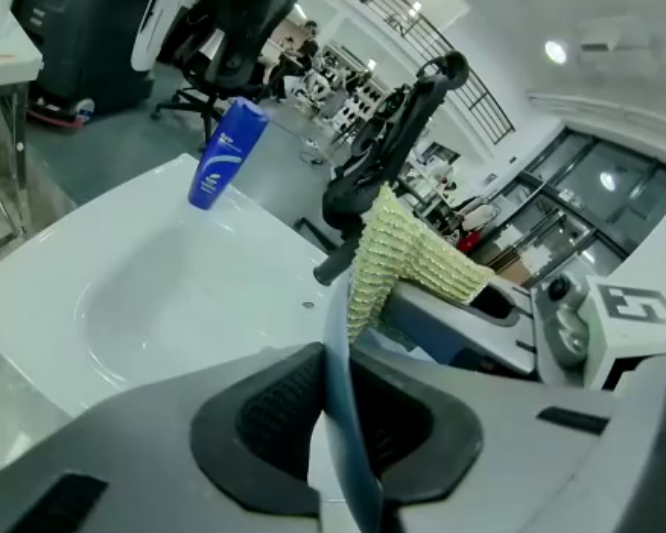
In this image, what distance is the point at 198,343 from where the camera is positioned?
9.35 inches

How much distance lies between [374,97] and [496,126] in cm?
321.0

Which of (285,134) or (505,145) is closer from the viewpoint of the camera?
(285,134)

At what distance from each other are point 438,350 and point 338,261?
0.294m

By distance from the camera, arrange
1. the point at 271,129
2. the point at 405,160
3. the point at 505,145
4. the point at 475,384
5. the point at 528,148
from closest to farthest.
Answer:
the point at 475,384, the point at 405,160, the point at 271,129, the point at 528,148, the point at 505,145

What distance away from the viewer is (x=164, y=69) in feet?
4.147

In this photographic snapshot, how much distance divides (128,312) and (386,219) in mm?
266

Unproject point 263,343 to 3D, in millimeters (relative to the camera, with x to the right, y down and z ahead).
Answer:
(-93, 107, 302)

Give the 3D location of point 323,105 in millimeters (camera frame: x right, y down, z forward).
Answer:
(-191, -3371, 4099)

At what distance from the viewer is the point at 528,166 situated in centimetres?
411.2

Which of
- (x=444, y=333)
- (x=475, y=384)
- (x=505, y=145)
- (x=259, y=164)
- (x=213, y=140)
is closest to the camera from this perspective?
(x=475, y=384)

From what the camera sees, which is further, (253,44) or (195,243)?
(253,44)

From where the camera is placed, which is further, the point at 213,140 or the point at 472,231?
the point at 472,231

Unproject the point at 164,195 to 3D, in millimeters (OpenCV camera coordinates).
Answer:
(-254, -102, 287)

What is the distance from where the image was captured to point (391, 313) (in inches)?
5.63

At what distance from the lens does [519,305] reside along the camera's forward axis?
5.28 inches

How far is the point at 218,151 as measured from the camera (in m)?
0.259

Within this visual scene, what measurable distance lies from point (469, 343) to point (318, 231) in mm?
1280

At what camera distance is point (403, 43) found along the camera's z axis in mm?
3501

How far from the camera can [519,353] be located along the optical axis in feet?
0.346

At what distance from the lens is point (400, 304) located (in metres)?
0.137

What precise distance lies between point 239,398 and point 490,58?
22.521 feet

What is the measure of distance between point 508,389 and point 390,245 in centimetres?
9.0
